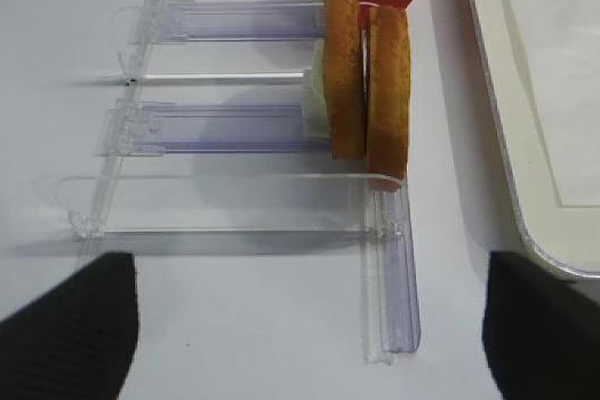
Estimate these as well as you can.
Q: How far do I need to slide sideways to line up with the bun halves at pixel (388,79)? Use a full sentence.
A: The left/right displacement of the bun halves at pixel (388,79) relative to the tool tip is 3.5 centimeters to the right.
Q: Let me know the depth of the bun halves at pixel (388,79). Use a full sentence.
A: The bun halves at pixel (388,79) lies at roughly 24.9 centimeters from the camera.
Q: Quick one: in the hand's frame, is the bun halves at pixel (388,79) up or down from the tool line, and how far? Use a full sentence.
A: The vertical component of the bun halves at pixel (388,79)'s offset from the gripper axis, in the wrist image, is 1.3 centimeters up.
